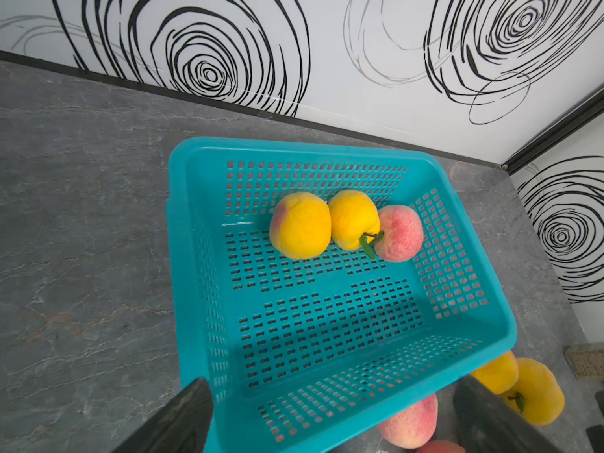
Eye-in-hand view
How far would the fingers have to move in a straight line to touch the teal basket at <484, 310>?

Roughly 0.315 metres.

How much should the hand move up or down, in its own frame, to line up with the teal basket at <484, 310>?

Down by 0.143 metres.

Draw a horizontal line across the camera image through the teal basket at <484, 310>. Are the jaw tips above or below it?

Below.

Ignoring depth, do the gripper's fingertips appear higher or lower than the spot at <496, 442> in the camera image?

Higher.

